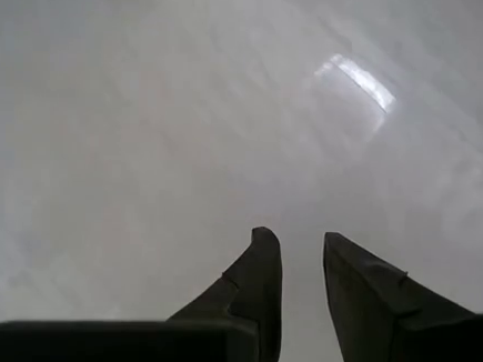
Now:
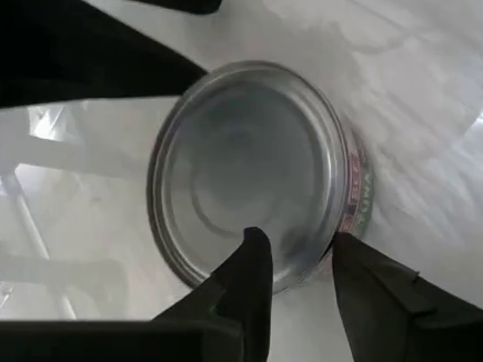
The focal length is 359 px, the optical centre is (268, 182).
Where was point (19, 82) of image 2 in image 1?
moved
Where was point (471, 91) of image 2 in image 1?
out of view
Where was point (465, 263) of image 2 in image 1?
[208, 3]
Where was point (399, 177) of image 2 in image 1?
out of view
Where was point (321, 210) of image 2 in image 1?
out of view
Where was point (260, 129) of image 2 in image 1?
out of view
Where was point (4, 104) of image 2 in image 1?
moved
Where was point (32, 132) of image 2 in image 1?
out of view
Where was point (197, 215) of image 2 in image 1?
out of view
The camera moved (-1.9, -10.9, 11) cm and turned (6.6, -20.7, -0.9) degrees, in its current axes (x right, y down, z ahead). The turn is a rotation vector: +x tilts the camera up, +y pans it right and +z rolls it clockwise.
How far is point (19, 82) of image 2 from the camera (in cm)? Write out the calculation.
Same point in image 1: it moved, so can't triangulate
Depth by eye ≈ 12.1 cm
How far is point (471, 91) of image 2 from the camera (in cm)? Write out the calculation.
Same point in image 1: out of view, so can't triangulate
Depth by eye ≈ 12.1 cm
